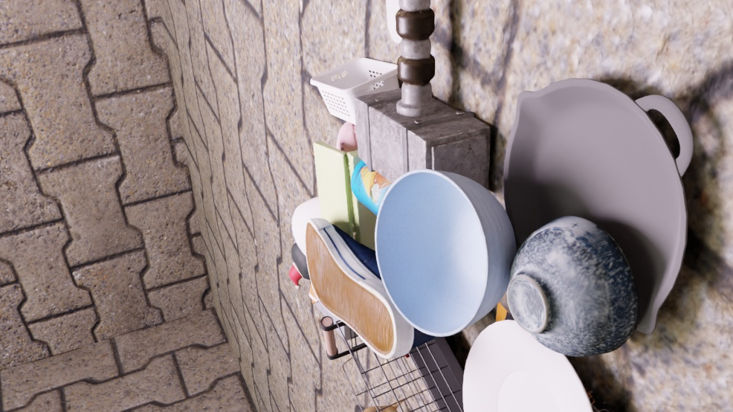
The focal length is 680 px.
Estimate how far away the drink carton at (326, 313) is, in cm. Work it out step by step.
Edges: (308, 289), (353, 339)
True size ≈ 11.5 cm
Size in the image = √((353 − 308)² + (339 − 289)²) = 67 px
Depth = focal length × true size / size in the image = 680 × 11.5 / 67 = 116.7 cm
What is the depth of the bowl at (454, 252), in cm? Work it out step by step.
Edges: (445, 172), (445, 336)
True size ≈ 15.0 cm
Size in the image = 336 − 172 = 164 px
Depth = focal length × true size / size in the image = 680 × 15.0 / 164 = 62.2 cm
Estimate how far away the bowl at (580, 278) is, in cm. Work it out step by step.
Edges: (571, 216), (571, 356)
True size ≈ 11.0 cm
Size in the image = 356 − 216 = 140 px
Depth = focal length × true size / size in the image = 680 × 11.0 / 140 = 53.4 cm
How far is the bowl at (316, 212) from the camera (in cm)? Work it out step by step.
Edges: (298, 247), (346, 210)
True size ≈ 9.5 cm
Size in the image = √((346 − 298)² + (247 − 210)²) = 61 px
Depth = focal length × true size / size in the image = 680 × 9.5 / 61 = 105.9 cm
